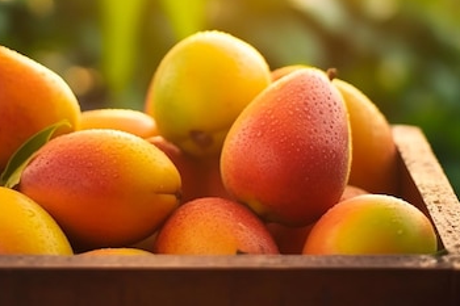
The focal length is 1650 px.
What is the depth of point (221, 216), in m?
1.033
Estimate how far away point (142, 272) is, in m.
0.953
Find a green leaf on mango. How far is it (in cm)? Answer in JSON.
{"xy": [28, 153], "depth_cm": 110.8}
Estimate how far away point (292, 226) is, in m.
1.083
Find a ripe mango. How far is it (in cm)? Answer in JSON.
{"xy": [103, 185], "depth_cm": 104.6}
